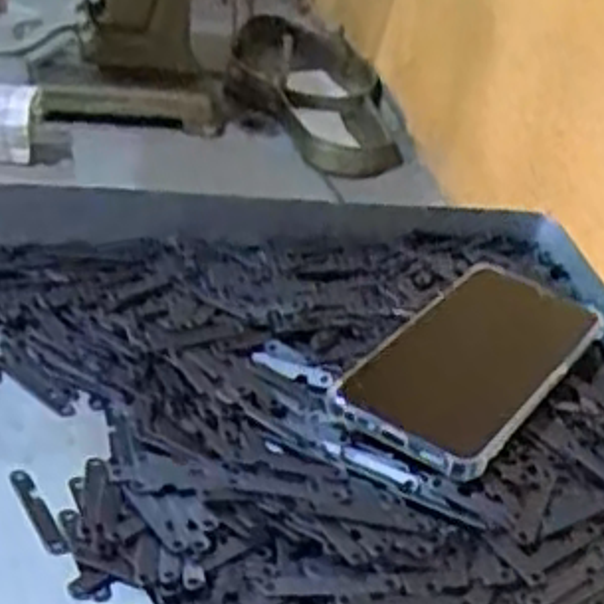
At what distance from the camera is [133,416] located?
0.527 metres

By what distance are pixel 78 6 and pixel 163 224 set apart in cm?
221.9

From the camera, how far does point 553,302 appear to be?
58.3cm

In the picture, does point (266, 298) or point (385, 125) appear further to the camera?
point (385, 125)

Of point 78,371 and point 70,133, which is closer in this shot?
point 78,371

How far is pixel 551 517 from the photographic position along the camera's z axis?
1.543 ft

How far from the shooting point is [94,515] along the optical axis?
47.0 cm

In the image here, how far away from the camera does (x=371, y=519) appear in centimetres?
45.8

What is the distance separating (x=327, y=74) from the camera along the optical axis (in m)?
2.835

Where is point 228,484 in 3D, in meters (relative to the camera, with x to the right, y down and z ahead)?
(-0.031, 0.076, 0.479)

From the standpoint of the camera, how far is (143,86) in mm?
2590

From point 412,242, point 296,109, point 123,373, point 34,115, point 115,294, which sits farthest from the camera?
point 296,109

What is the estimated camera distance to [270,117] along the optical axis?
9.237 ft

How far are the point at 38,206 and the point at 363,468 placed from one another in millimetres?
255

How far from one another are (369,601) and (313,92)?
252.2 cm

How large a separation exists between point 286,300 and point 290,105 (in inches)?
89.50

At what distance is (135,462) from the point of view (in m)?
0.494

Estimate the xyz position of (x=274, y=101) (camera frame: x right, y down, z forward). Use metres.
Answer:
(-0.066, -0.483, 2.821)

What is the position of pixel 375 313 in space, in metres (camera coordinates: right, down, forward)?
(0.037, 0.006, 0.576)

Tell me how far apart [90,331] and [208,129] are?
2178 millimetres

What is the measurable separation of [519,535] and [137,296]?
0.245 m

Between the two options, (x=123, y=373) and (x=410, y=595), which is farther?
(x=123, y=373)

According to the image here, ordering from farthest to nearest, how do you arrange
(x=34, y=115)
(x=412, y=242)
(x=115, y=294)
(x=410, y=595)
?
1. (x=34, y=115)
2. (x=412, y=242)
3. (x=115, y=294)
4. (x=410, y=595)
